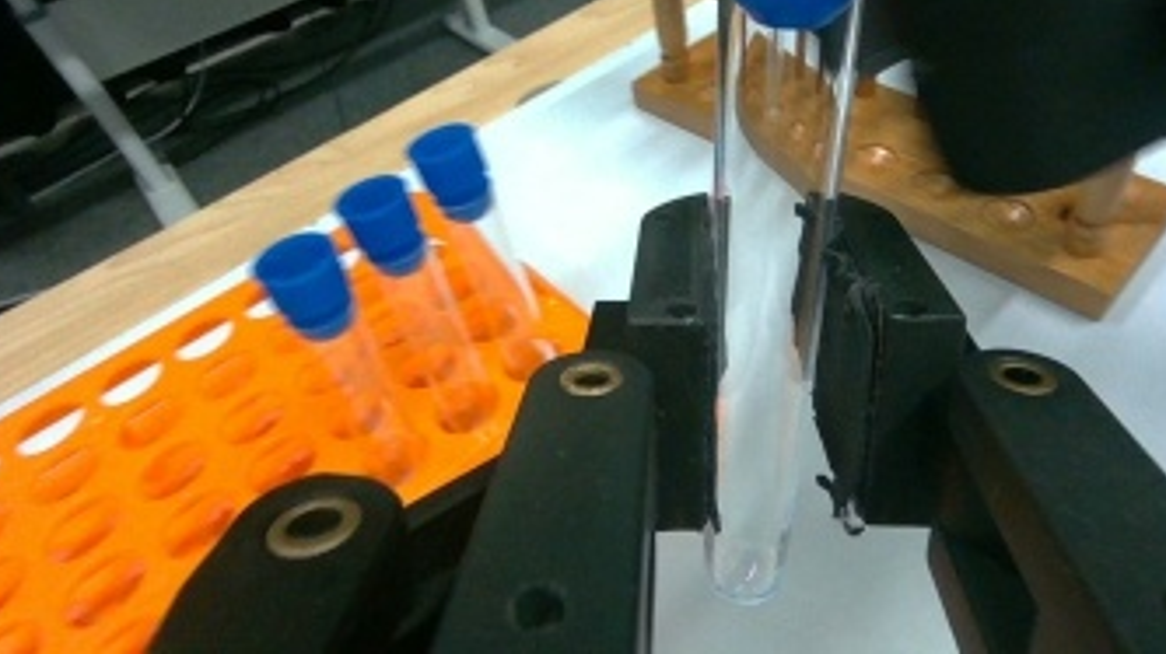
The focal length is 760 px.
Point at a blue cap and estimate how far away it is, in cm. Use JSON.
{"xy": [299, 274], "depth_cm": 15.1}
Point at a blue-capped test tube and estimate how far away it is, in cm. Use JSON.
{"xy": [372, 208], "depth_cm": 16.5}
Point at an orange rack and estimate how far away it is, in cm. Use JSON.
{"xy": [103, 484], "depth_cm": 20.3}
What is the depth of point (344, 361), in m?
0.168
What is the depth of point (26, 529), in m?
0.195
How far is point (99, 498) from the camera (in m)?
0.201
